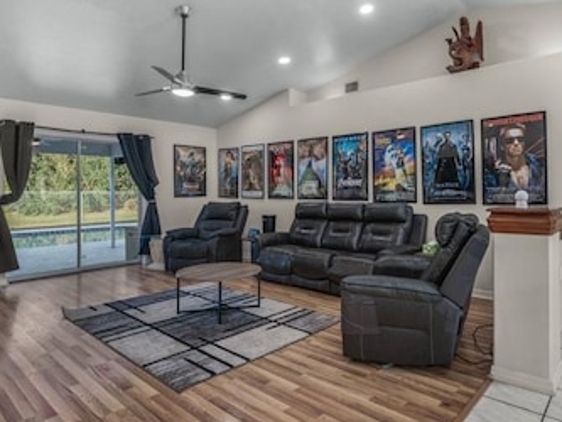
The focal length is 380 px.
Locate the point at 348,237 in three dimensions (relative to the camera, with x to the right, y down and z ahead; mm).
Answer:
(985, 336, 5196)

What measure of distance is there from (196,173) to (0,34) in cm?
390

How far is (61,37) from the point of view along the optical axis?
457 centimetres

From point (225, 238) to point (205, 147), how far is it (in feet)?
8.13

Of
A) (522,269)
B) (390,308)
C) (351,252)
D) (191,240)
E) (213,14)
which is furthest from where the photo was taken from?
(191,240)

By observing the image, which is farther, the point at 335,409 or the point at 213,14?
the point at 213,14

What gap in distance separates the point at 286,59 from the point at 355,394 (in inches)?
179

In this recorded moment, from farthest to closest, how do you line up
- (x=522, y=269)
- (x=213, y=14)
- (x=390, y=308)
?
(x=213, y=14) > (x=390, y=308) > (x=522, y=269)

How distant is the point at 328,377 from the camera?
2750 millimetres

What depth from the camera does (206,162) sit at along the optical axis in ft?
26.7

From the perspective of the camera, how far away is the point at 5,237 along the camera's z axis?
19.6 ft

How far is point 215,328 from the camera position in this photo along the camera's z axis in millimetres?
3838

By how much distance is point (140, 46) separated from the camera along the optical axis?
190 inches

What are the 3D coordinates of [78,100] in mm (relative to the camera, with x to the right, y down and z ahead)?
(-2919, -1709, 6304)

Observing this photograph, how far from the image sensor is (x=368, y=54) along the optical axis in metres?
5.51

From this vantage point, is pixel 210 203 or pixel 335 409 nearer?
pixel 335 409

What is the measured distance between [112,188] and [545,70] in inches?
270

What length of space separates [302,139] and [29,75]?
12.1 ft

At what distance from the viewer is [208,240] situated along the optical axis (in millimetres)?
6275

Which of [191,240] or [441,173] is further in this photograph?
[191,240]

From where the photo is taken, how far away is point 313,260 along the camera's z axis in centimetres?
495

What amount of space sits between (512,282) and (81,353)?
3.32 meters

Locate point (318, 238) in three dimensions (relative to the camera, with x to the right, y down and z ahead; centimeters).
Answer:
(60, 37, 554)
